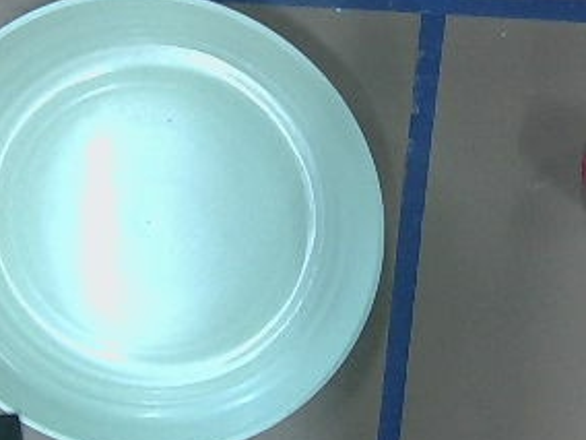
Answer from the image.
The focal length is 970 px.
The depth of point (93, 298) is 416 mm.
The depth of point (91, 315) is 418 mm.
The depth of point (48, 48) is 379 mm.
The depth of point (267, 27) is 368 mm.
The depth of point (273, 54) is 376 mm.
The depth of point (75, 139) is 398 mm.
